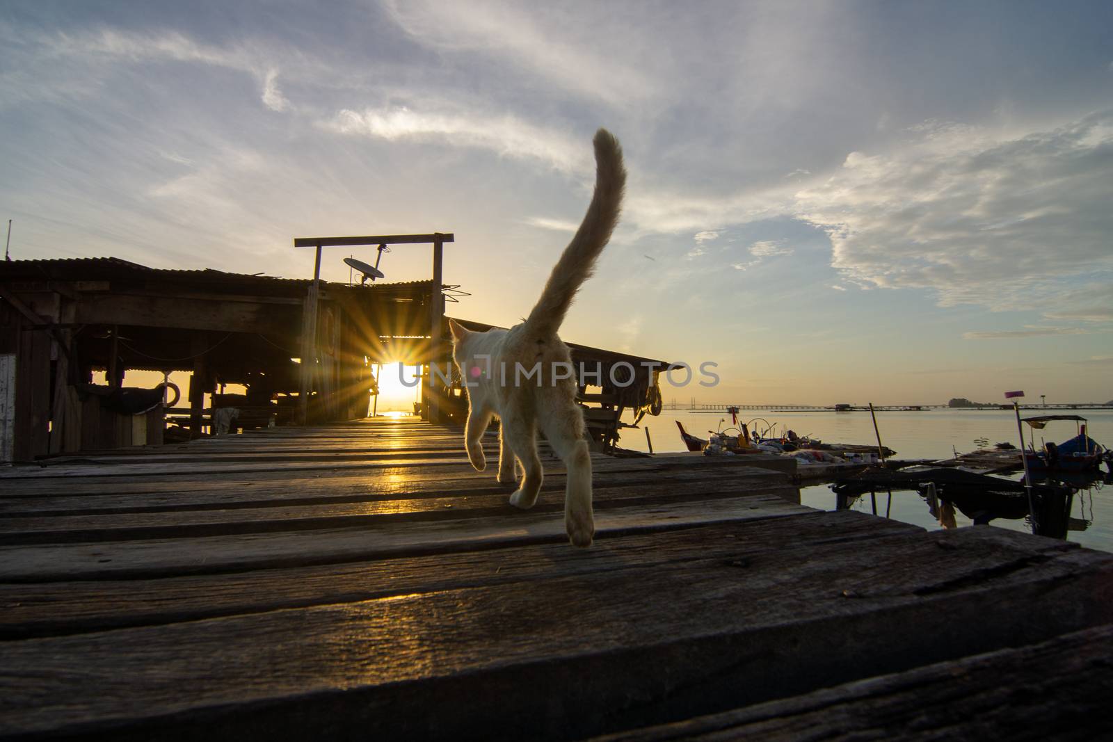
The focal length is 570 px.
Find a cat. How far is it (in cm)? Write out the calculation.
Pixel: (552, 380)
Endpoints: (512, 503), (595, 133)
Size in pixels = √((595 - 512)² + (503 - 133)²) = 379 px
Physical size ≈ 48.0 cm
Depth = focal length × physical size / size in pixels = 570 × 48.0 / 379 = 72.2 cm
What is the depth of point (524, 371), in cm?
72.6
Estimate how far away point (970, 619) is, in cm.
53.4
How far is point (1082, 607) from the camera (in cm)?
54.8
